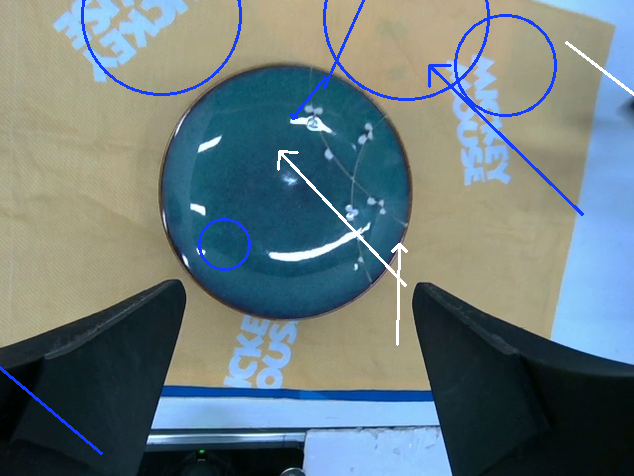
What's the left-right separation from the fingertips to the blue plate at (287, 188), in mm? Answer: left: 19
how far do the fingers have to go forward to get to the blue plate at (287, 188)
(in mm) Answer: 173
